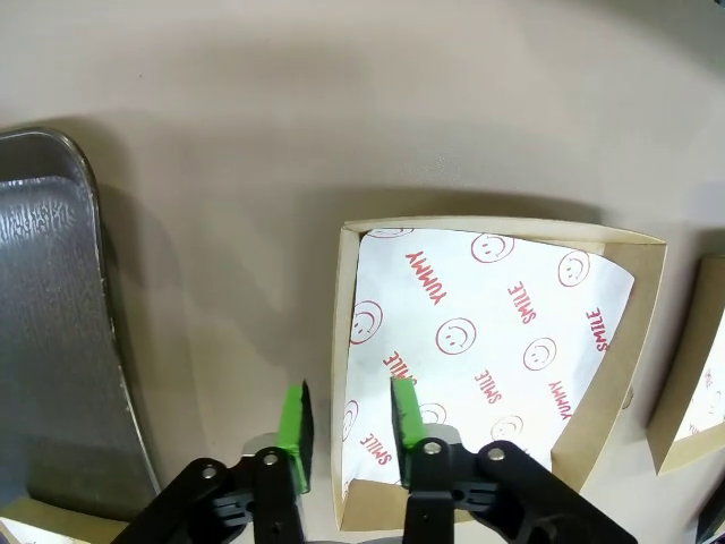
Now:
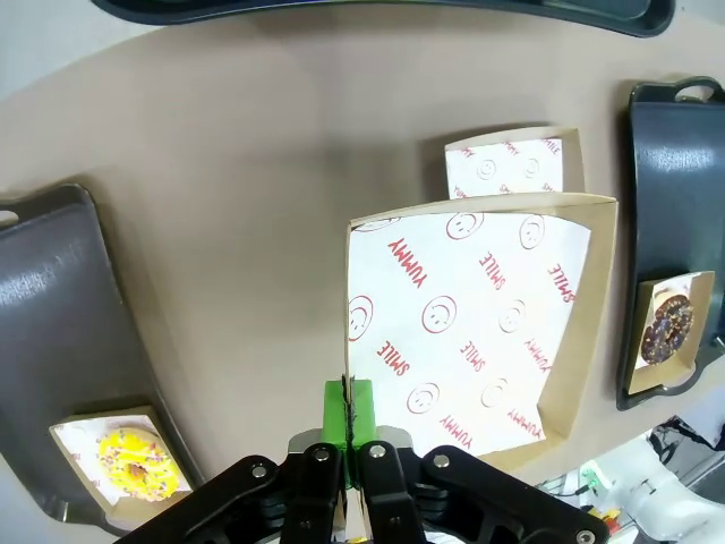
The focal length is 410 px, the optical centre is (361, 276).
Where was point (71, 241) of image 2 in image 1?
[42, 250]
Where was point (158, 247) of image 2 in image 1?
[218, 308]
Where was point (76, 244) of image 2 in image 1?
[50, 257]
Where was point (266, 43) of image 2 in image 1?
out of view
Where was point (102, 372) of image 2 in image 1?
[77, 468]
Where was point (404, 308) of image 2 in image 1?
moved
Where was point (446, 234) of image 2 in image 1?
moved
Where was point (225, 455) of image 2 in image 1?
out of view
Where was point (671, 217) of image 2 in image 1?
out of view
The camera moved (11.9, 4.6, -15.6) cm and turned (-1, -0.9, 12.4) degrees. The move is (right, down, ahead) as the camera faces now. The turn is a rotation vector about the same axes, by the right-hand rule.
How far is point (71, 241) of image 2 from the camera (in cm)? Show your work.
In image 1: (42, 250)
Lens distortion: too large to triangulate
Depth by eye ≈ 29.7 cm
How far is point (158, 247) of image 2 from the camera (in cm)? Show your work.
In image 1: (218, 308)
Lens distortion: too large to triangulate
Depth by eye ≈ 31.5 cm
